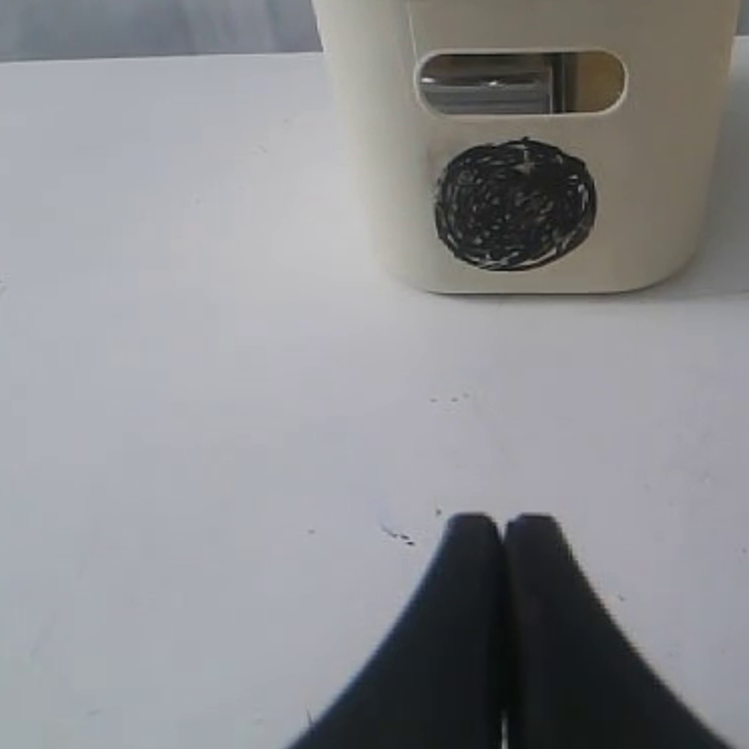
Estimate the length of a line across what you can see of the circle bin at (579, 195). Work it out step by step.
Real size ≈ 15.6 cm
Edges: (334, 89), (725, 89)
Size in the image = 725 − 334 = 391 px
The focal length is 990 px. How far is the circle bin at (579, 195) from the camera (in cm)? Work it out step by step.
Distance = focal length × real size / size in the image = 990 × 15.6 / 391 = 39.5 cm
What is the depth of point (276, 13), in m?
0.747
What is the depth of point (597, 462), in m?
0.355
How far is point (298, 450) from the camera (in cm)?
36.6
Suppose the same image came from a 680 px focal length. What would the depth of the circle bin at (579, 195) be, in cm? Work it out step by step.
Distance = focal length × real size / size in the image = 680 × 15.6 / 391 = 27.1 cm
